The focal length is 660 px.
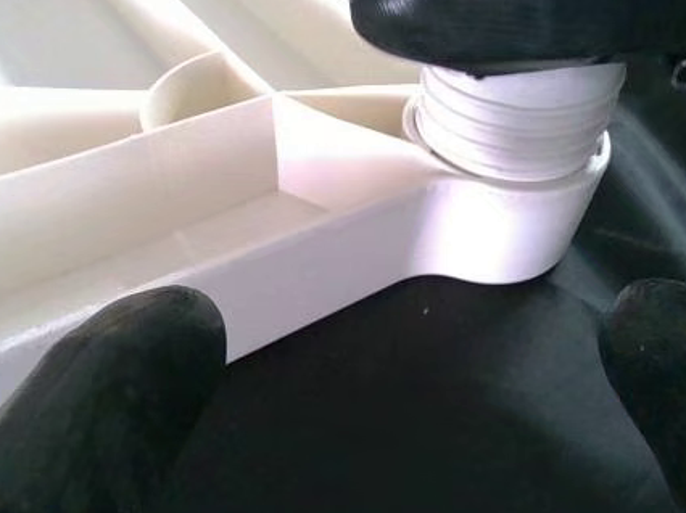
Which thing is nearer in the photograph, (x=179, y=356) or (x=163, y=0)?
(x=179, y=356)

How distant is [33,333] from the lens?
11.7cm

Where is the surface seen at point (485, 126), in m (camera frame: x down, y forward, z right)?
(-0.031, 0.153, 0.033)

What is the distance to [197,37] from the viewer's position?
0.207 metres

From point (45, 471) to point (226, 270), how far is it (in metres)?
0.084

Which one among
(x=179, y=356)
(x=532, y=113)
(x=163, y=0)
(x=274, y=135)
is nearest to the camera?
(x=179, y=356)

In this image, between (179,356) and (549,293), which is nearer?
(179,356)

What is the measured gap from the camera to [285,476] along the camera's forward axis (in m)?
0.148

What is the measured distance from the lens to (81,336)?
0.252 feet

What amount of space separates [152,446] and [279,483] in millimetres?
79

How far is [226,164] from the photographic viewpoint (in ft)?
0.583

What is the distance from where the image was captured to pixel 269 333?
0.558ft

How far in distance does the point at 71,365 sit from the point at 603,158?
0.148 meters

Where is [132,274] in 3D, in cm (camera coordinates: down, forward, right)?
(0.5, 17.2, -5.6)

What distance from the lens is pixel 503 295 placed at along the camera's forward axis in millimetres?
193

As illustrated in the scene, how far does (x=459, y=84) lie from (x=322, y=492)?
0.322ft

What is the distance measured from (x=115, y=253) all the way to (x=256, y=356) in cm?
4.7

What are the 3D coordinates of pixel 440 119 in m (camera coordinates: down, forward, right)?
(-0.034, 0.160, 0.024)

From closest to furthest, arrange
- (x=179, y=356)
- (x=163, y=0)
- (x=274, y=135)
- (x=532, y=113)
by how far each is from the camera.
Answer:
1. (x=179, y=356)
2. (x=532, y=113)
3. (x=274, y=135)
4. (x=163, y=0)

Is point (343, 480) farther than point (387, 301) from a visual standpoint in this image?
No

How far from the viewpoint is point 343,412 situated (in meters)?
0.163

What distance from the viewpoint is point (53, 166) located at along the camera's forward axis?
153 mm
